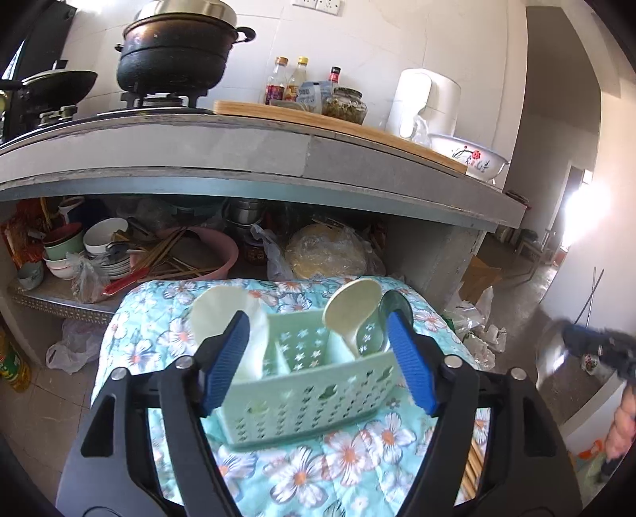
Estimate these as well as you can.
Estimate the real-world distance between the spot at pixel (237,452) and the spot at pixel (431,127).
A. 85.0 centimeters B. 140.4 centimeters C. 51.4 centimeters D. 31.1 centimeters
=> A.
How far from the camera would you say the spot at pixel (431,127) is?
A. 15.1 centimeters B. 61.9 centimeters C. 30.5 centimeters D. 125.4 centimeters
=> B.
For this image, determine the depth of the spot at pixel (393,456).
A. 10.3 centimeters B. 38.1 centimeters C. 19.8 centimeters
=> C.
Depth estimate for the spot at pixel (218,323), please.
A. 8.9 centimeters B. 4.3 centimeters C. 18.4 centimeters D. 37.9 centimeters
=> C.
